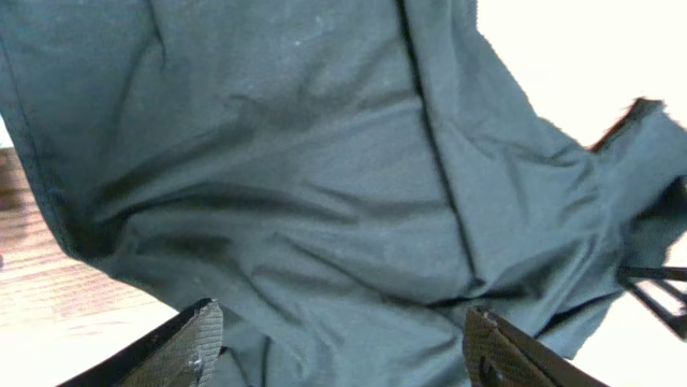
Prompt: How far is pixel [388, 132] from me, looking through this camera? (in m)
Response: 0.276 metres

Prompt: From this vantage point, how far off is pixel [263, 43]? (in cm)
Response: 23.2 centimetres

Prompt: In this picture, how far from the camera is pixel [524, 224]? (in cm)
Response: 34.5 centimetres

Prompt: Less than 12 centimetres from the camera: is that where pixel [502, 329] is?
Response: yes

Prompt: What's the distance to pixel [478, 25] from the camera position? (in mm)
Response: 273 millimetres

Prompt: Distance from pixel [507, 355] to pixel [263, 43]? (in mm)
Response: 226 millimetres

